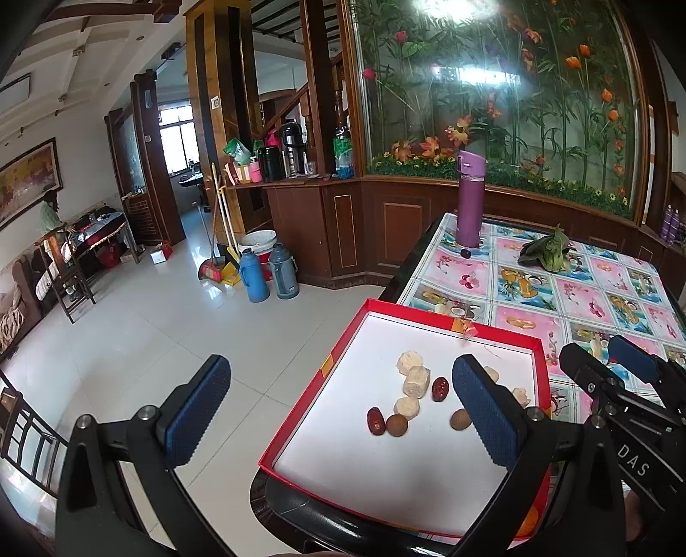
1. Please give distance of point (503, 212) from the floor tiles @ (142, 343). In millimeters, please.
Approximately 2383 millimeters.
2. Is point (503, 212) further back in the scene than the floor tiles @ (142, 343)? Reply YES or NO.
NO.
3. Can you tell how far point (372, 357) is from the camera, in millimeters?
Approximately 314 millimeters.
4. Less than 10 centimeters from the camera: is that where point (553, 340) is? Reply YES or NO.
NO.
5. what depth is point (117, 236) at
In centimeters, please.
Approximately 271.8 centimeters.
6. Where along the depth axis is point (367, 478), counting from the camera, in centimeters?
Approximately 18.9 centimeters.
